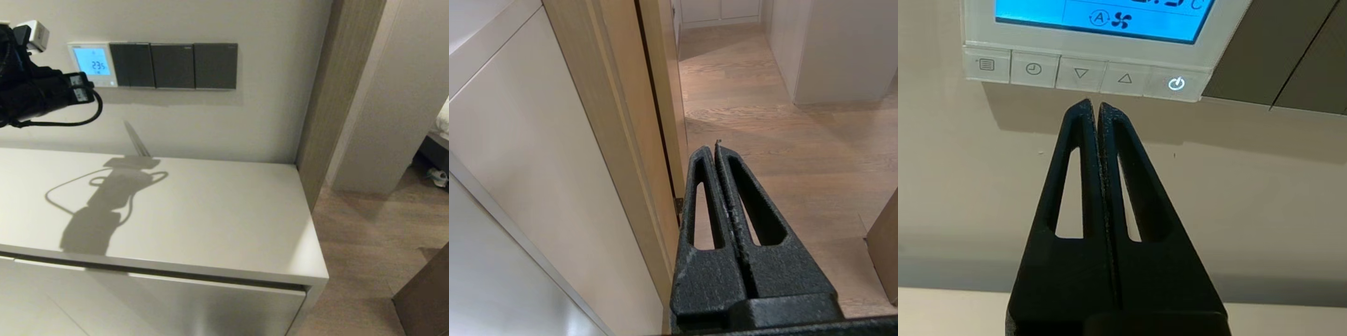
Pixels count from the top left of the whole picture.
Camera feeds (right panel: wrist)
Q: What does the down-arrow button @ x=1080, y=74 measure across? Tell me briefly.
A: I'd put it at 0.016 m.
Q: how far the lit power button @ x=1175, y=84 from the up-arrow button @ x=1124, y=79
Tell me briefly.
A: roughly 0.019 m
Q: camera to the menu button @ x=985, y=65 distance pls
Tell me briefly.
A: Its depth is about 0.142 m.
